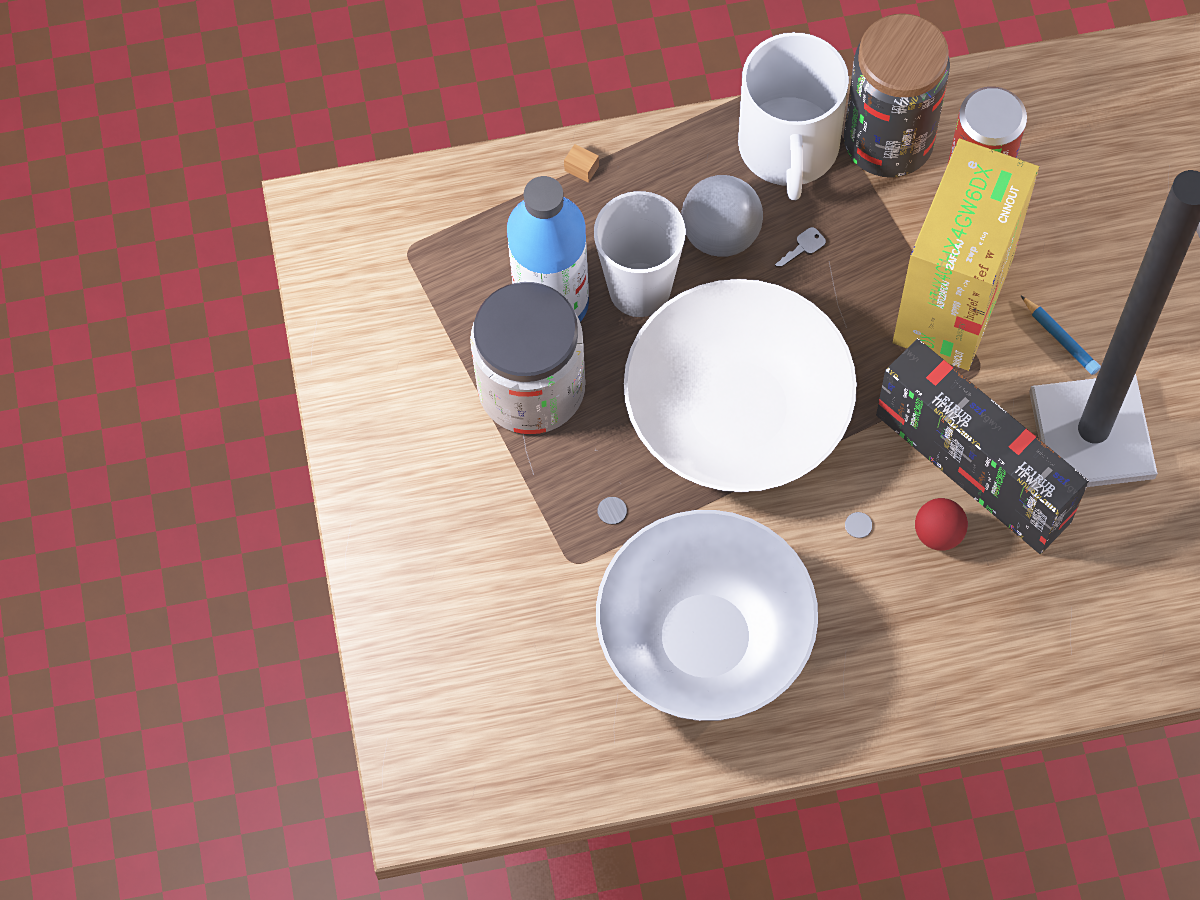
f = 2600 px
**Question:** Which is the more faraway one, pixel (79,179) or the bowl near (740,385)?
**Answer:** pixel (79,179)

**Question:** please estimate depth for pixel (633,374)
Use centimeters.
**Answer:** 206

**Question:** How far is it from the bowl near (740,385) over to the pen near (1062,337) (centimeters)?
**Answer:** 26

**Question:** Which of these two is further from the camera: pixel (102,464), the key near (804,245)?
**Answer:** pixel (102,464)

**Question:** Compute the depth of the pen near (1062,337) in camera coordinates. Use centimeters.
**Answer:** 210

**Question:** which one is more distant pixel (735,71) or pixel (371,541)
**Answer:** pixel (735,71)

